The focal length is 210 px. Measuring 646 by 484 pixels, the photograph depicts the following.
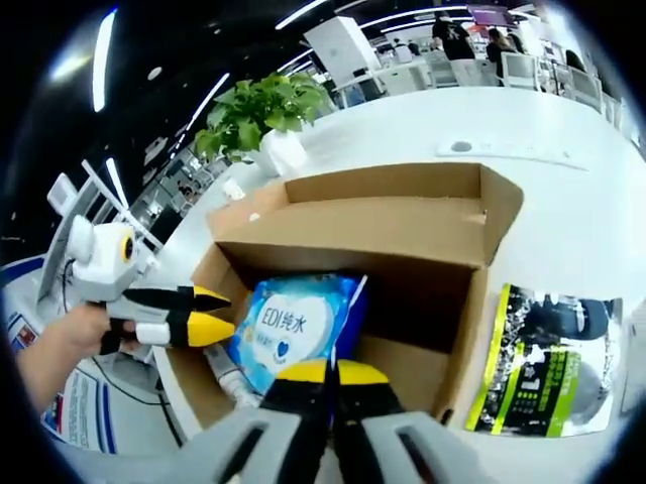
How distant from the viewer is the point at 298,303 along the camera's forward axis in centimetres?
16.6

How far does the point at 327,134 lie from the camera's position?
0.634 metres

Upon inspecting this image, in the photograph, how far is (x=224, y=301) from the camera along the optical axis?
23.1cm

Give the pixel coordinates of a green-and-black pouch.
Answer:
(545,363)

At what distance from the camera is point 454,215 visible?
145mm

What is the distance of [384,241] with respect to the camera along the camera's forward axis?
0.422 feet

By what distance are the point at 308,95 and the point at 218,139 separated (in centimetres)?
25.3

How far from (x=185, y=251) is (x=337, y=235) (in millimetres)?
751

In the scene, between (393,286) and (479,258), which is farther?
(393,286)

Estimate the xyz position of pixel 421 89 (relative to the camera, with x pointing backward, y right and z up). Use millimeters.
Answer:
(-2037, 1238, 2367)

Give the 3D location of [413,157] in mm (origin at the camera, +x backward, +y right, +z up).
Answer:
(-313, 138, 174)

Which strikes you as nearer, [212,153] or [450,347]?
[450,347]

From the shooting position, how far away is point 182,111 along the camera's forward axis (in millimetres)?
3485

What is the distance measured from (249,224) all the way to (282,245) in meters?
0.135

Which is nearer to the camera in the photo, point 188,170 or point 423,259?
point 423,259

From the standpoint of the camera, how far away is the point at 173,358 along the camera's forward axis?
16.4 centimetres

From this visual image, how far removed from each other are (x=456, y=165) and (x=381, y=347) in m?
0.195

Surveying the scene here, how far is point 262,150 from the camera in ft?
1.603

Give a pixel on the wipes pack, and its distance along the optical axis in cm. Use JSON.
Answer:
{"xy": [293, 327], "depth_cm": 15.3}
